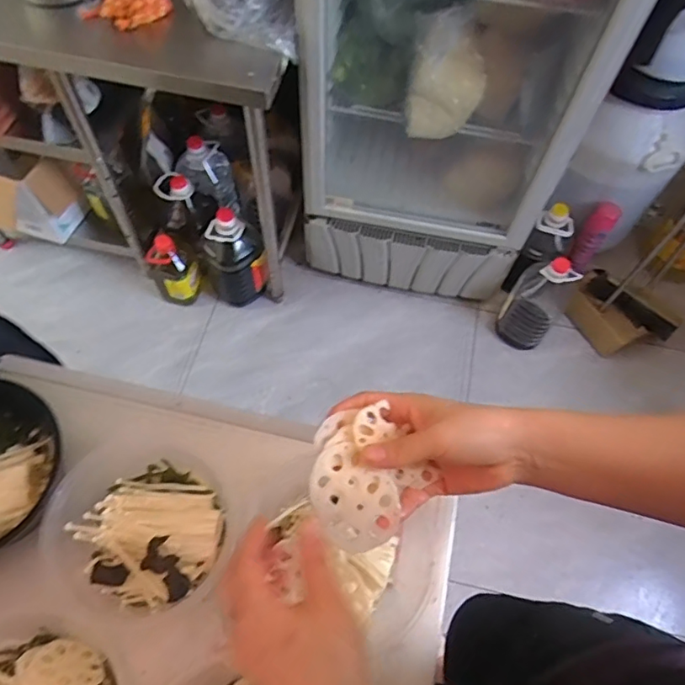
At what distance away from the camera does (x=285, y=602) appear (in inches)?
12.99

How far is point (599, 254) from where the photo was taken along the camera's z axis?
1.605m

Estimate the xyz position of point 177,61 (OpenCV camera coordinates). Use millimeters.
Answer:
(-337, -574, 1093)

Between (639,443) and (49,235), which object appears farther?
(49,235)

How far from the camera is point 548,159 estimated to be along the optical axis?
1.342m

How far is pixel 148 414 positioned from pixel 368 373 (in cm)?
105.3

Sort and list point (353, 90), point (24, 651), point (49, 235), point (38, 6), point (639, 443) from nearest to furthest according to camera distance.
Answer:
1. point (639, 443)
2. point (24, 651)
3. point (38, 6)
4. point (353, 90)
5. point (49, 235)

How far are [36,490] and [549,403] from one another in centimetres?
153.7

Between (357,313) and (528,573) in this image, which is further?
(357,313)

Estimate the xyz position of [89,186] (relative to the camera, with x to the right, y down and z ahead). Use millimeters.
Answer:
(-713, -440, 1511)

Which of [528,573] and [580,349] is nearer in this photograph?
[528,573]

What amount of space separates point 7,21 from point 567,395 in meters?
1.731

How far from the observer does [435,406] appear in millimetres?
408

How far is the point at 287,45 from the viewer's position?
3.367ft

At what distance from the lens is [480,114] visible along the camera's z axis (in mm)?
1260

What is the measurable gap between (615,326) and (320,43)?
3.775 ft

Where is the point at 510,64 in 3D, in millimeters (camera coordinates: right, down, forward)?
(355, -588, 1133)

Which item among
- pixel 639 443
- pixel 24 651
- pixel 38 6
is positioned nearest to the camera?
pixel 639 443

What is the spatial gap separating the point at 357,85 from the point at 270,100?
328 millimetres

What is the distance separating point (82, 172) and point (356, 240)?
0.787 meters

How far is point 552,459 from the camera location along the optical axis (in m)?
0.389

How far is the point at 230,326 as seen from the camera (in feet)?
5.292

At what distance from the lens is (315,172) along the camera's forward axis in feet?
4.469
